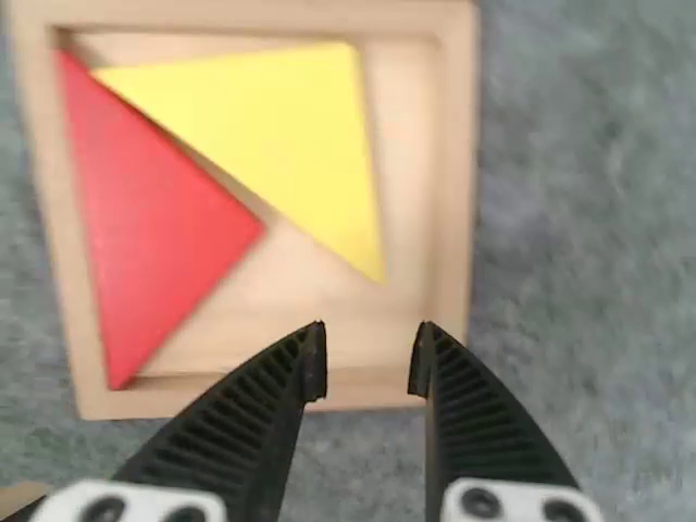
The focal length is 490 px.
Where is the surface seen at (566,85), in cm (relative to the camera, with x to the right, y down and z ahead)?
(6.5, -5.5, 15.5)

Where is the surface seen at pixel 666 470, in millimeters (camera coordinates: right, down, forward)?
(124, 85, 199)

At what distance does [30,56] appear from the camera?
0.130 metres

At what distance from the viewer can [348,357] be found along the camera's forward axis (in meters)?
0.169

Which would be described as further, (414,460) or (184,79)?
(414,460)

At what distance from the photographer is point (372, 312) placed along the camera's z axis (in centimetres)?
16.6

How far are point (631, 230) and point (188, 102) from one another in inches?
5.86

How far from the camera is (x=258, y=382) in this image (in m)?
0.103

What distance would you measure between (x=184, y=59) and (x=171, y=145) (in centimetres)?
2.4

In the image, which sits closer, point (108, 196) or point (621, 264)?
point (108, 196)

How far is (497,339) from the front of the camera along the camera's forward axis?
17.4cm

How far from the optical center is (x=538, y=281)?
0.171m

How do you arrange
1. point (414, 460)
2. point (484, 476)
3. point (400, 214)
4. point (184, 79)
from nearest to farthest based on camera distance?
point (484, 476), point (184, 79), point (400, 214), point (414, 460)

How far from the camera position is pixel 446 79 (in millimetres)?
142

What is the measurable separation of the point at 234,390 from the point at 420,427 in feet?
0.327

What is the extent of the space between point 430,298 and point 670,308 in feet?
0.298

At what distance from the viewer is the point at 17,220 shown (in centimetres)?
14.4

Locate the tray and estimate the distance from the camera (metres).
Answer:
[458, 163], 0.151 metres
